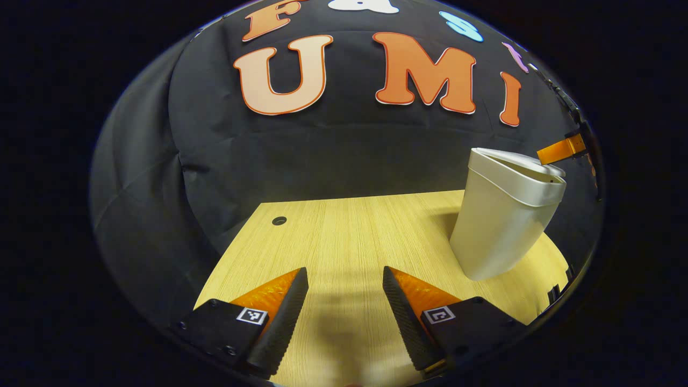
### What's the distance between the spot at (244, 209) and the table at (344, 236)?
Approx. 44 centimeters

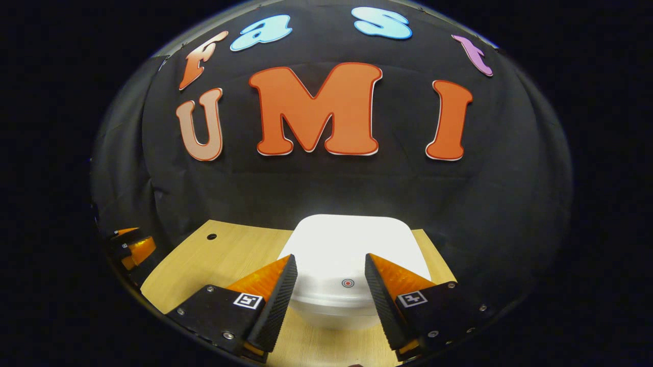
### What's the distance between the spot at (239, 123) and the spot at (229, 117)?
Approx. 4 centimeters

